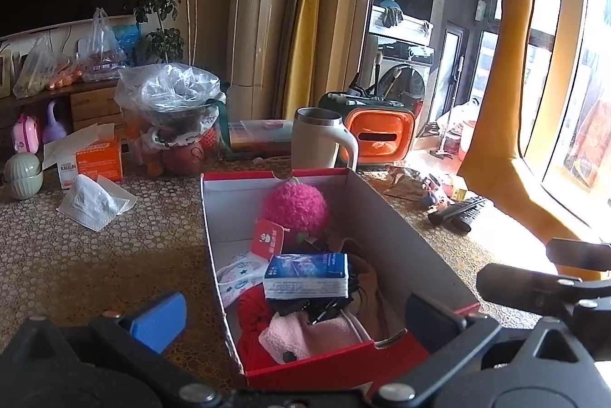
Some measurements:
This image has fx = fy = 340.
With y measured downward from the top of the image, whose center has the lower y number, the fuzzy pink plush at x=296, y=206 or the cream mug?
the cream mug
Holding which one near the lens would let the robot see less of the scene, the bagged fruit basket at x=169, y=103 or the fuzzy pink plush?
the bagged fruit basket
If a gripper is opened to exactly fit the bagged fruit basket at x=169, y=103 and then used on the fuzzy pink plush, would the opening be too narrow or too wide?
too wide
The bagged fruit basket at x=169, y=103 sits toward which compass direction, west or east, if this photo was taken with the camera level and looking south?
east
